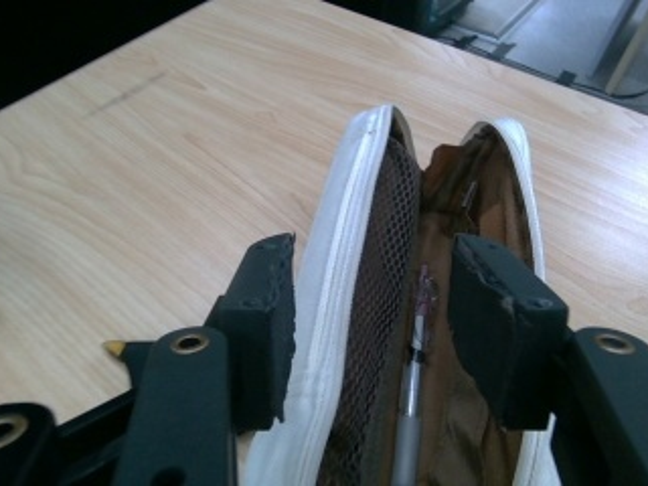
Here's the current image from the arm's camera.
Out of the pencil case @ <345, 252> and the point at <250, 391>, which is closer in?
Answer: the point at <250, 391>
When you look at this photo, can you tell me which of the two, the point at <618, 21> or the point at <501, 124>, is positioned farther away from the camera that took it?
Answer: the point at <618, 21>
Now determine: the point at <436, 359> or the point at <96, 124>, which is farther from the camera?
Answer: the point at <96, 124>
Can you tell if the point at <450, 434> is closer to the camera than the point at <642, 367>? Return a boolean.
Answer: false
